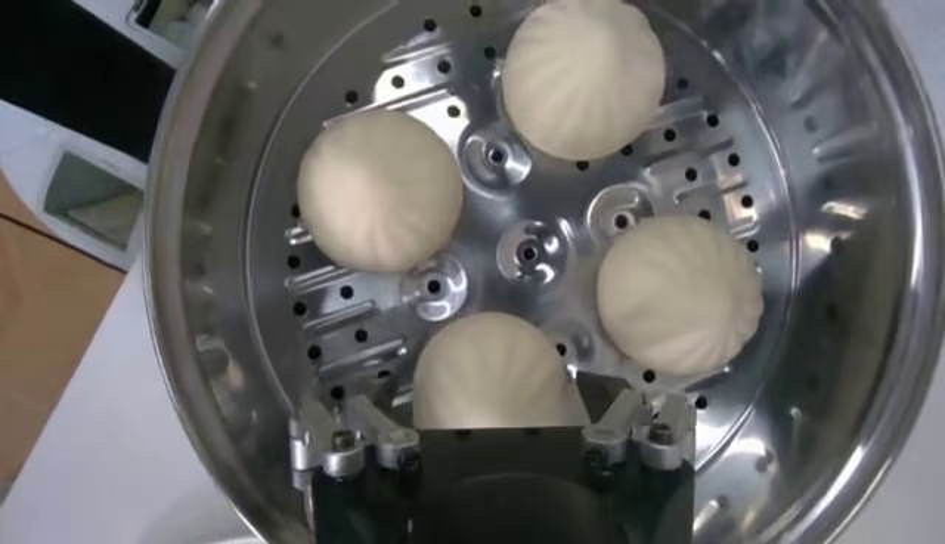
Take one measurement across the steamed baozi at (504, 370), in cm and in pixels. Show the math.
Physical span ≈ 7.4 cm
Edges: (416, 372), (566, 369)
Span in the image = sqrt((566 - 416)^2 + (372 - 369)^2) = 150 px
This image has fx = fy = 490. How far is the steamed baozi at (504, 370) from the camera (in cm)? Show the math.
Distance = focal length * physical span / span in the image = 490 * 7.4 / 150 = 24.2 cm
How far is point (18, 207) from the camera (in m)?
1.092
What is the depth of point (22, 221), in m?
1.096
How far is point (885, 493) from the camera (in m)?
0.407
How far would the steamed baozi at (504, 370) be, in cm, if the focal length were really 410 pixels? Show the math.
Distance = focal length * physical span / span in the image = 410 * 7.4 / 150 = 20.2 cm
